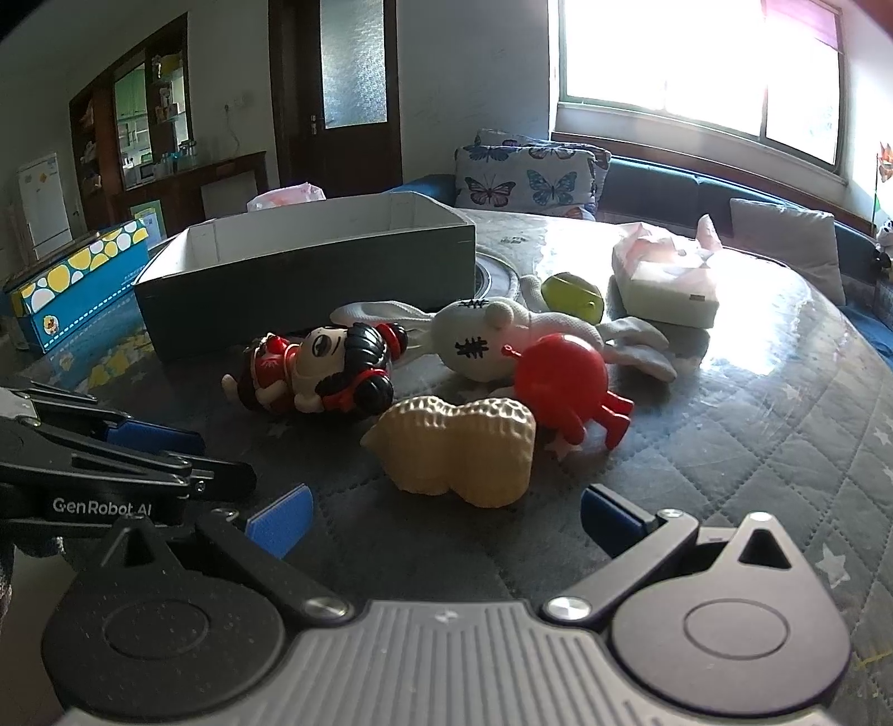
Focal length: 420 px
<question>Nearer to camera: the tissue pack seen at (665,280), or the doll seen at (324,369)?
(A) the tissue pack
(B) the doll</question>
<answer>(B) the doll</answer>
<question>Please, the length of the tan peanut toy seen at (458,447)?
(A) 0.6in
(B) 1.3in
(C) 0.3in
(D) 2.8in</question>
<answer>(D) 2.8in</answer>
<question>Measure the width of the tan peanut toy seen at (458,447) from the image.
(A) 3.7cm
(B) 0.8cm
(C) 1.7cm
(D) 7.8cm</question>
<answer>(A) 3.7cm</answer>
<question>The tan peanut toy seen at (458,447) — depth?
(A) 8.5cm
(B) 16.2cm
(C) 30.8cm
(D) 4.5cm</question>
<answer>(B) 16.2cm</answer>
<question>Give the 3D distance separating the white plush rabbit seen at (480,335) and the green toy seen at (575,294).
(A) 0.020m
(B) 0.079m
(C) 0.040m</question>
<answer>(B) 0.079m</answer>
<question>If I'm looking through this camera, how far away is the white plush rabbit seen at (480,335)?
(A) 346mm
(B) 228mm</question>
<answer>(B) 228mm</answer>
